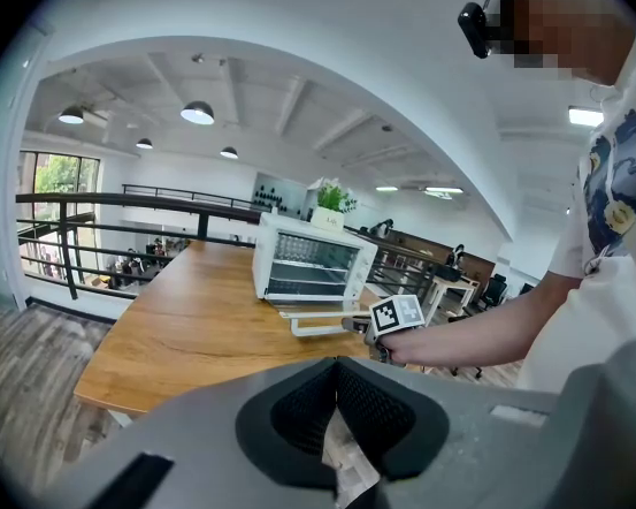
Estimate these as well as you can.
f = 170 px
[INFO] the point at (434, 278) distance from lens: 226.4 cm
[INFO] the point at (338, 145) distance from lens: 508.3 cm
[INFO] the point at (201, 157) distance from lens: 446.1 cm
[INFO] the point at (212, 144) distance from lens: 443.8 cm
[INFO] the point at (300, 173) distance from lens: 574.2 cm
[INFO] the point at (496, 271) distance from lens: 353.7 cm
